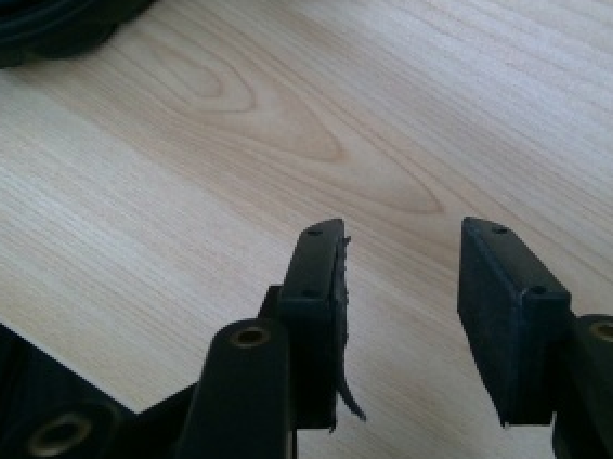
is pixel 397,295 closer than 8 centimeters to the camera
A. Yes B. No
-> B
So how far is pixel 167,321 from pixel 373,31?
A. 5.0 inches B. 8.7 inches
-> A
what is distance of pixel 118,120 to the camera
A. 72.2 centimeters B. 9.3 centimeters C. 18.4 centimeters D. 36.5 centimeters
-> C
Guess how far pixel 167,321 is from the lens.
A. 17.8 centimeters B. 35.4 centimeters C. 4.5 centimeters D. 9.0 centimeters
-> A
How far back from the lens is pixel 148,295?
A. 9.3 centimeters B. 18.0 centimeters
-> B
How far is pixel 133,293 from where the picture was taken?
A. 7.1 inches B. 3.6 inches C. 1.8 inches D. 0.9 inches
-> A
